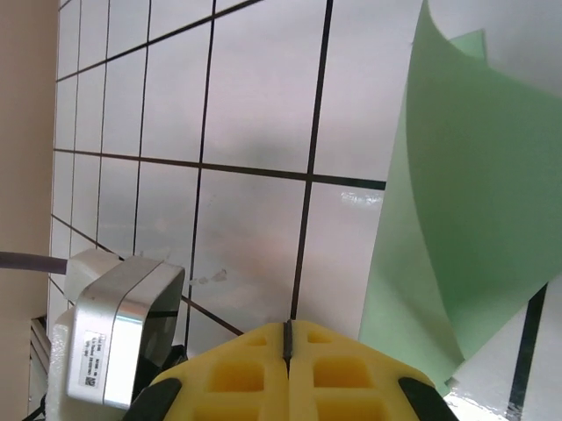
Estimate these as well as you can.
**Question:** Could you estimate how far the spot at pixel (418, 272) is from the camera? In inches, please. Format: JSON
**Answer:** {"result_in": 5}

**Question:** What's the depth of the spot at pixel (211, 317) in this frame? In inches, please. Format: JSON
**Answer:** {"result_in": 9}

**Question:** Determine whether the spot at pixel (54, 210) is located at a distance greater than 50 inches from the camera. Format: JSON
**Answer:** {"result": false}

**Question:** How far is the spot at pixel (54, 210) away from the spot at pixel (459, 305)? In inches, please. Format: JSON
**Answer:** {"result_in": 22}

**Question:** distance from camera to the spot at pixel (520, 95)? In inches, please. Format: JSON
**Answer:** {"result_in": 4}

